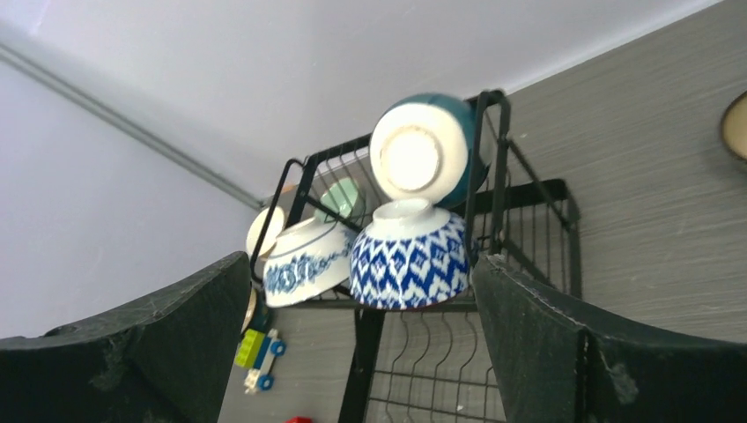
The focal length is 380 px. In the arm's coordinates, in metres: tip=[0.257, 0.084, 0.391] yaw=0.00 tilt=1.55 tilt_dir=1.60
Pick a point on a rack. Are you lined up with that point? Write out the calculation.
Rack: pixel (421, 378)
Spot straight below the gripper: (599, 413)
Error right in the picture: about -0.199 m
Error up in the picture: about 0.065 m
Picture right, in the arm's axes = (cos(yaw), sin(yaw)) = (cos(0.00), sin(0.00)) = (1.000, 0.000)
Picture up, in the arm's axes = (-sin(yaw), cos(yaw)) = (0.000, 1.000)
Move = error right * picture right + error up * picture up = -0.199 * (1.000, 0.000) + 0.065 * (0.000, 1.000) = (-0.199, 0.065) m
Target = tip + move = (0.257, 0.084) + (-0.199, 0.065) = (0.058, 0.149) m
Distance to move = sqrt((-0.199)^2 + 0.065^2) = 0.209 m
Lined up (within 0.02 m)? 0.209 >= 0.02, so no
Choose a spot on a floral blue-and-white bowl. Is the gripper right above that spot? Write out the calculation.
Floral blue-and-white bowl: pixel (306, 266)
Spot straight below the gripper: (599, 413)
Error right in the picture: about -0.144 m
Error up in the picture: about 0.096 m
Picture right, in the arm's axes = (cos(yaw), sin(yaw)) = (cos(0.00), sin(0.00)) = (1.000, 0.000)
Picture up, in the arm's axes = (-sin(yaw), cos(yaw)) = (0.000, 1.000)
Move = error right * picture right + error up * picture up = -0.144 * (1.000, 0.000) + 0.096 * (0.000, 1.000) = (-0.144, 0.096) m
Target = tip + move = (0.257, 0.084) + (-0.144, 0.096) = (0.113, 0.180) m
Distance to move = sqrt((-0.144)^2 + 0.096^2) = 0.173 m
Lined up (within 0.02 m)? 0.173 >= 0.02, so no
